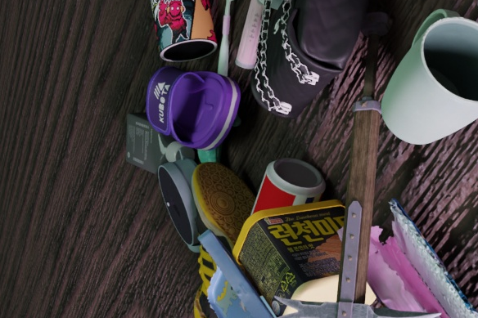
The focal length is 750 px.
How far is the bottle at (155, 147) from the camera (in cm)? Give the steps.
Edges: (129, 113), (192, 159)
Real size ≈ 12.4 cm
Apparent size = sqrt((192 - 129)^2 + (159 - 113)^2) = 78 px
Distance from the camera = focal length * real size / apparent size = 750 * 12.4 / 78 = 119.2 cm
